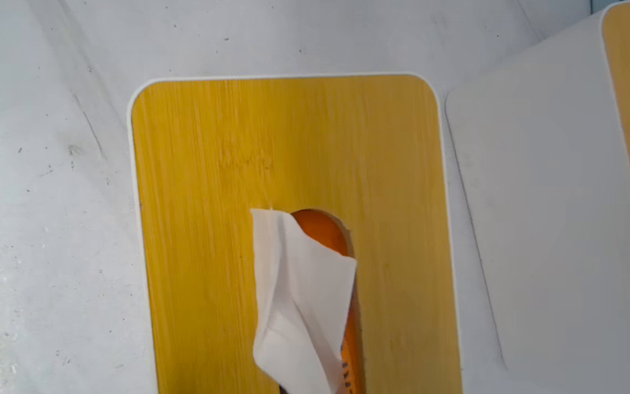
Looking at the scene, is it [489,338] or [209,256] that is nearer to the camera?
[209,256]

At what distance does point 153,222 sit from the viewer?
0.119m

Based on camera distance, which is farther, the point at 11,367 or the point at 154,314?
the point at 11,367

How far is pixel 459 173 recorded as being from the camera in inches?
12.39

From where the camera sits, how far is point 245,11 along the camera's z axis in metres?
0.246

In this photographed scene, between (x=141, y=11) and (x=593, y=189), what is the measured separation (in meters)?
0.266

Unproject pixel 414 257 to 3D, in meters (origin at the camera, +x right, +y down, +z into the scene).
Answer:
(0.038, 0.024, 0.166)

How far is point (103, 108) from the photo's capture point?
0.199 metres

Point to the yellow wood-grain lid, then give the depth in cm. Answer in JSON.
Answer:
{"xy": [205, 247], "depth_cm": 12.6}

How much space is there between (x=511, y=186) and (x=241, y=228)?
0.681 feet

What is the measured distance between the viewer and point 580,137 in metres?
0.239

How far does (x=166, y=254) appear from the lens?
12.0cm

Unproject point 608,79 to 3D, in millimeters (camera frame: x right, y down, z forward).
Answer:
(132, -50, 224)

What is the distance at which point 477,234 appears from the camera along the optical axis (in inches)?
12.27

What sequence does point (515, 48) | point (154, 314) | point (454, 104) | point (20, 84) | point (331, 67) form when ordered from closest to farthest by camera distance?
point (154, 314) < point (20, 84) < point (331, 67) < point (454, 104) < point (515, 48)

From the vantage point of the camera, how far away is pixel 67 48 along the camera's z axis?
0.632 feet

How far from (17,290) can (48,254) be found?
2.5 cm

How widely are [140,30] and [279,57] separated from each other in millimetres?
89
